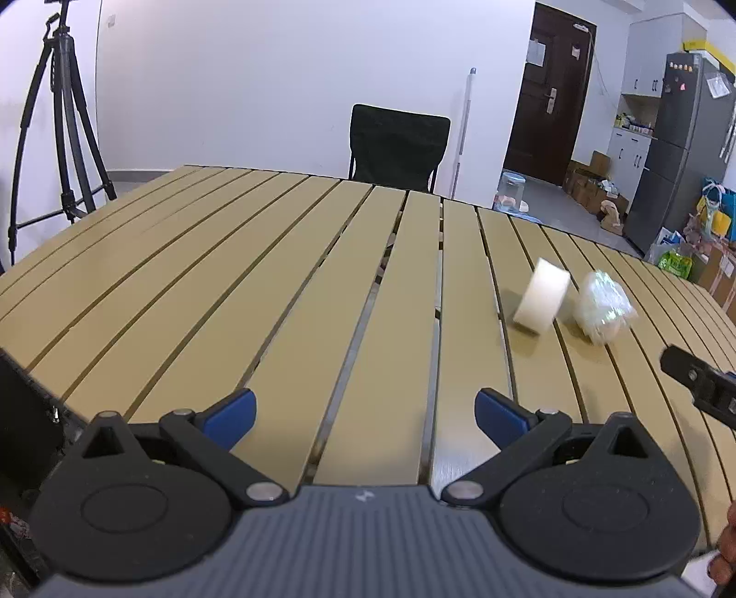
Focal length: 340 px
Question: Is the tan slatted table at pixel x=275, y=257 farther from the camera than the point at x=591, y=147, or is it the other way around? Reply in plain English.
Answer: the point at x=591, y=147

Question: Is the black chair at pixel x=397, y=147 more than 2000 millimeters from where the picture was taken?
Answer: no

